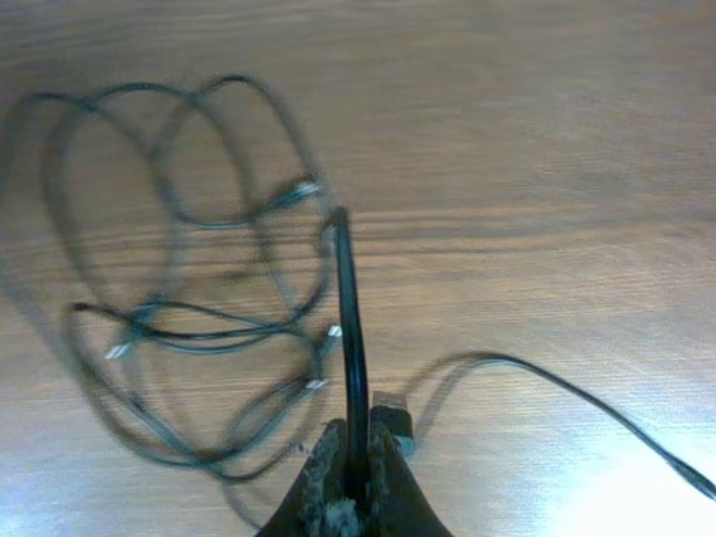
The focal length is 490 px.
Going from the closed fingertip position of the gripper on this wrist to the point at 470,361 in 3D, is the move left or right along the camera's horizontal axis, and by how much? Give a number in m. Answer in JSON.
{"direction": "right", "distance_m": 0.066}

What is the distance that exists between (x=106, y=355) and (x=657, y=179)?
35.8 cm

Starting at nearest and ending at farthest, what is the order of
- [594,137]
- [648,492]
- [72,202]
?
1. [648,492]
2. [594,137]
3. [72,202]

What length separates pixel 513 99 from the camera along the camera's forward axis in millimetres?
303

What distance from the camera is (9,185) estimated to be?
0.335 metres

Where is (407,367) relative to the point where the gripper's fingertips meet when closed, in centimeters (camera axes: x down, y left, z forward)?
(2.5, -2.9, 19.4)

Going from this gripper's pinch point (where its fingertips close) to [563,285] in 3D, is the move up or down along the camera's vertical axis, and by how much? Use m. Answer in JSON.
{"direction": "up", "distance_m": 0.024}

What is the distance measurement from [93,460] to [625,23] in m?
0.434

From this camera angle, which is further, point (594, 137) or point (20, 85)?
point (20, 85)

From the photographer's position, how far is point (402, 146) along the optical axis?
30.7 cm

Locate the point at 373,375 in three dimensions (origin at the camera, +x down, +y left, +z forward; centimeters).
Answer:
(6.4, -0.9, 29.0)

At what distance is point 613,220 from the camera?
0.286 m

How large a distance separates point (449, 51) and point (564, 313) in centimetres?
18.1

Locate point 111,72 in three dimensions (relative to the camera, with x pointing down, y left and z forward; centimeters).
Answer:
(-13.8, 17.4, 33.9)

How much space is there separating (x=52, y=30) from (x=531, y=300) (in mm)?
382

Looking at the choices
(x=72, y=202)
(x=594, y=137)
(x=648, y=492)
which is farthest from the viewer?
(x=72, y=202)

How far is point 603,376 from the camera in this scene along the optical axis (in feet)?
0.904

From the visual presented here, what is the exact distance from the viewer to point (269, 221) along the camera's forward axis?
31.0 cm

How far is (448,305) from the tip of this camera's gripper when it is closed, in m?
0.203

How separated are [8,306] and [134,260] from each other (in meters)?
0.094

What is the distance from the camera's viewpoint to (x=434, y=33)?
315 millimetres

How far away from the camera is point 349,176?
0.308 meters

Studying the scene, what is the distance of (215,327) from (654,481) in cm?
27.0

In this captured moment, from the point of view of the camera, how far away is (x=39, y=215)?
0.330 m

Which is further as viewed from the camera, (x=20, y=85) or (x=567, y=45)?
(x=20, y=85)

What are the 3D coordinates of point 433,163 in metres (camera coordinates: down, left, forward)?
(-0.066, -0.047, 0.303)

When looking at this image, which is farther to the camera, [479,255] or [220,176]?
[220,176]
